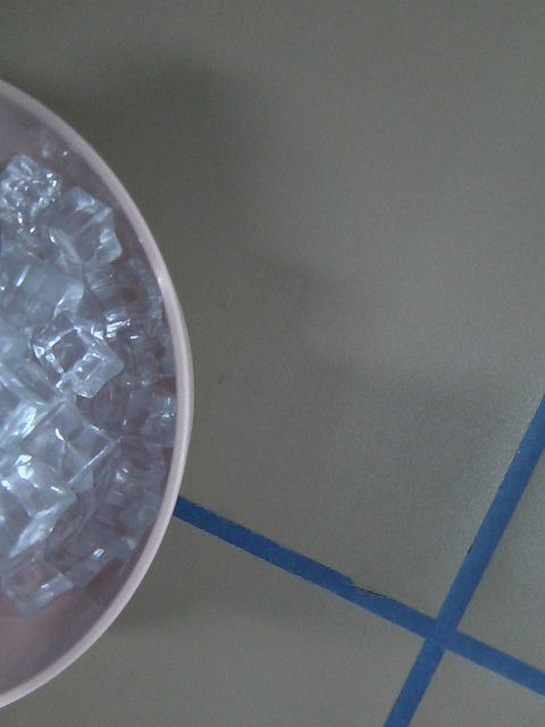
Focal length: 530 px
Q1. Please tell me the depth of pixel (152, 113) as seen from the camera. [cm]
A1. About 24.2 centimetres.

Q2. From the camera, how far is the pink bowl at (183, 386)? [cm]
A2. Looks like 14.6 centimetres.

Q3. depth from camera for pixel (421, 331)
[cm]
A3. I'd say 23.5 centimetres.

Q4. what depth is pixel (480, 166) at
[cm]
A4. I'd estimate 23.1 centimetres.

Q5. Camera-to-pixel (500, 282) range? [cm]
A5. Its depth is about 23.2 centimetres.

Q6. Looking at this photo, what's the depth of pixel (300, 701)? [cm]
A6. That's 24.4 centimetres.

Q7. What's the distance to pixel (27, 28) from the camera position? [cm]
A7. Roughly 24.5 centimetres from the viewpoint.

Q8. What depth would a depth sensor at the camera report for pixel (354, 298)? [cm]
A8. The camera is 23.7 centimetres from pixel (354, 298).

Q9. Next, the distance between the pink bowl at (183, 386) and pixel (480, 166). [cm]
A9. Roughly 17.2 centimetres.

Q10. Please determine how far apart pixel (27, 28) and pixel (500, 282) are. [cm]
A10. Roughly 24.8 centimetres in a straight line.

